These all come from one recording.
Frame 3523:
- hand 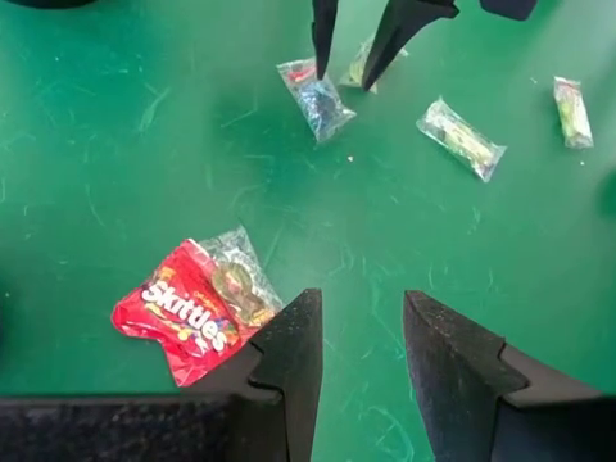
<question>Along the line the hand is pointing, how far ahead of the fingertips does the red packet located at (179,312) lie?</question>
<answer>about 114 millimetres</answer>
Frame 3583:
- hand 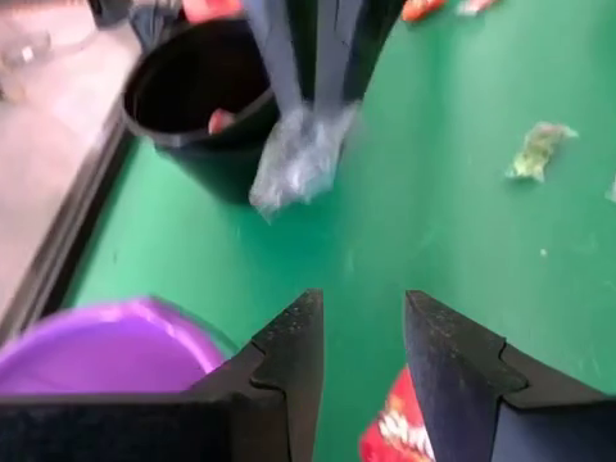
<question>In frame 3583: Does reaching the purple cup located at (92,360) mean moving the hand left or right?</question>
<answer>left</answer>
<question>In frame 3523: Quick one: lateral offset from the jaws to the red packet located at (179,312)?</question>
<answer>left: 96 millimetres</answer>
